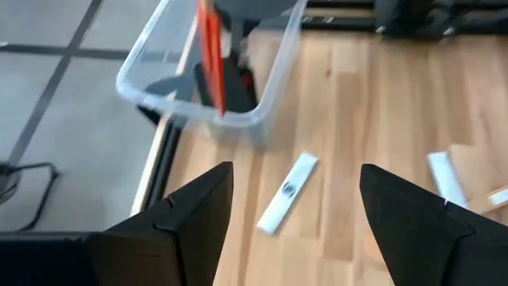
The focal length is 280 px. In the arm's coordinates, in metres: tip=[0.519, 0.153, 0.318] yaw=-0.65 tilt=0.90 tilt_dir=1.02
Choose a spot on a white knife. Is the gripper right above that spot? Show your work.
White knife: at (289, 190)
Going straight down, the gripper lands at: (311, 265)
Offset right in the picture ≈ -0.024 m
Offset up in the picture ≈ 0.095 m
Picture right, in the arm's axes = (cos(yaw), sin(yaw)) = (cos(-0.65), sin(-0.65)) = (0.796, -0.605)
Picture up, in the arm's axes = (-sin(yaw), cos(yaw)) = (0.605, 0.796)
Move = offset right · picture right + offset up · picture up = -0.024 · (0.796, -0.605) + 0.095 · (0.605, 0.796) = (0.038, 0.090) m
New position = tip + move = (0.519, 0.153) + (0.038, 0.090) = (0.557, 0.243) m
Distance to move = √(0.038² + 0.090²) = 0.098 m
Lined up (within 0.02 m)? 0.098 ≥ 0.02, so no
